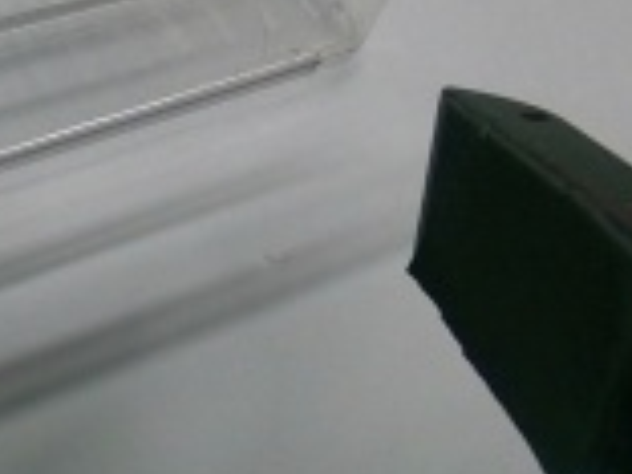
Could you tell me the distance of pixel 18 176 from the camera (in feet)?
0.494

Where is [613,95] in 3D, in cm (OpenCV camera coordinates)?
(6.3, -3.1, 20.9)

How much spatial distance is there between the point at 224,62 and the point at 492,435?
85 mm

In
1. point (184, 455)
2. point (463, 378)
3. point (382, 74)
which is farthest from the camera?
point (382, 74)

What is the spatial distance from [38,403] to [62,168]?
44 mm

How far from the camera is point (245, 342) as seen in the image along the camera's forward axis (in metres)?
0.151

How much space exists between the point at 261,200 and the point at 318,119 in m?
0.024

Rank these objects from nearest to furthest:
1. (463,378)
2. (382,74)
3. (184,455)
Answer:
(184,455)
(463,378)
(382,74)

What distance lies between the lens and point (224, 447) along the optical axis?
141 mm

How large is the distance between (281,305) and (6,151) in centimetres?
5.6

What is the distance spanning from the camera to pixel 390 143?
0.182 metres

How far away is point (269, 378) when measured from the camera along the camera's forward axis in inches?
5.87

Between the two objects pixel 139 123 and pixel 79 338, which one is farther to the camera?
pixel 139 123

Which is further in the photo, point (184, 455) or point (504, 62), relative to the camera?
point (504, 62)

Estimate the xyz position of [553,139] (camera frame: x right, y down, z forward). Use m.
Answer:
(0.024, -0.010, 0.101)

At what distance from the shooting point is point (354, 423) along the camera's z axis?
0.495 feet

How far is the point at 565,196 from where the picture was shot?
91mm

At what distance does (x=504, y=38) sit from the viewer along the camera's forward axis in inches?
8.20

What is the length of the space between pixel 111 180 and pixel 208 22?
45mm

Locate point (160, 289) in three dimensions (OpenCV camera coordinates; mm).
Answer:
(-27, 9, 150)

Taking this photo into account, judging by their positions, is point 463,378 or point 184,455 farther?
point 463,378

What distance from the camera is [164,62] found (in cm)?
17.3

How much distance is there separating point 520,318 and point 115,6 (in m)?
0.114
